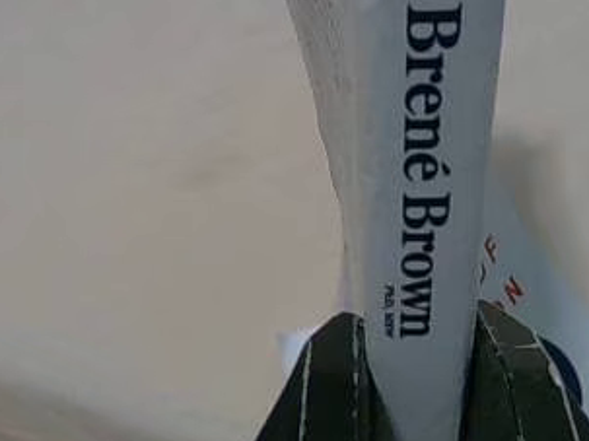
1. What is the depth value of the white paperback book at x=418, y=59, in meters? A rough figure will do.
~0.07 m
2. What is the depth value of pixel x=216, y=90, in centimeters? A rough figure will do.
~45 cm
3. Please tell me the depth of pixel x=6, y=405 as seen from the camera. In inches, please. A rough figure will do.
~16 in
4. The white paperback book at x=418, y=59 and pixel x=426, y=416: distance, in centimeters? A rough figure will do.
~4 cm
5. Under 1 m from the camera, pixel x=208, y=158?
Yes
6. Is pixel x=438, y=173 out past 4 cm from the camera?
Yes
